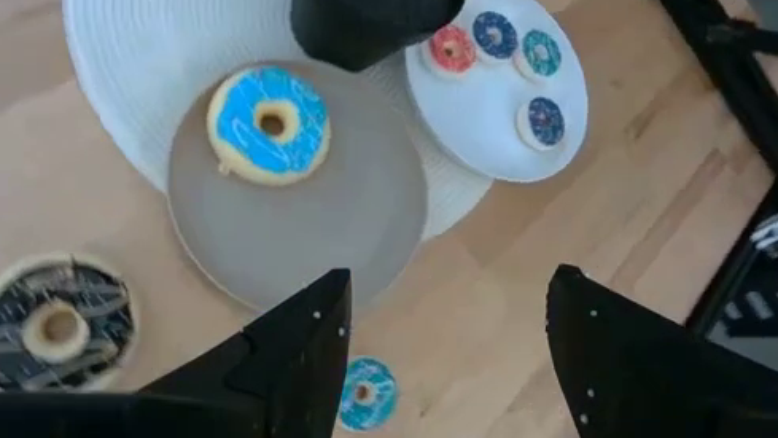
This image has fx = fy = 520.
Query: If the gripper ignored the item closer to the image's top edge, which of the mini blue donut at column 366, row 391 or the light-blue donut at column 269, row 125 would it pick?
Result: The mini blue donut.
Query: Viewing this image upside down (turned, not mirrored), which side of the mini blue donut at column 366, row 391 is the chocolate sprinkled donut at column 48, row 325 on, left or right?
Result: Right.
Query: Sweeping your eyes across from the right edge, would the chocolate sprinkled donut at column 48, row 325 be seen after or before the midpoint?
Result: After.
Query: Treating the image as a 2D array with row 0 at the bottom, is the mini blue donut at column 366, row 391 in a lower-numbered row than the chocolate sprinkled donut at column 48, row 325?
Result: Yes.
